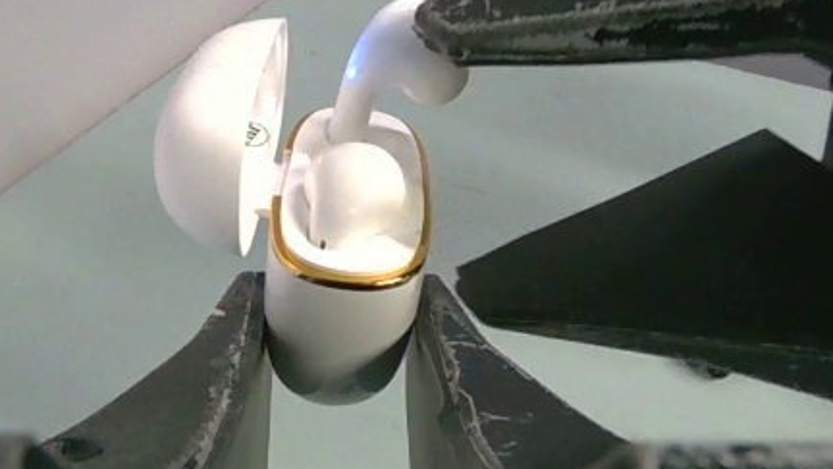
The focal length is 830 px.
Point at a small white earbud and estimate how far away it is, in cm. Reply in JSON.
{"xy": [355, 188], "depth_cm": 11.3}
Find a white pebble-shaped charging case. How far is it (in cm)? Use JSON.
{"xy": [338, 290], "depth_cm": 10.9}
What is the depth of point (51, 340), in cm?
52.4
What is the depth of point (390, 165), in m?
0.117
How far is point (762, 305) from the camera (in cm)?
12.7
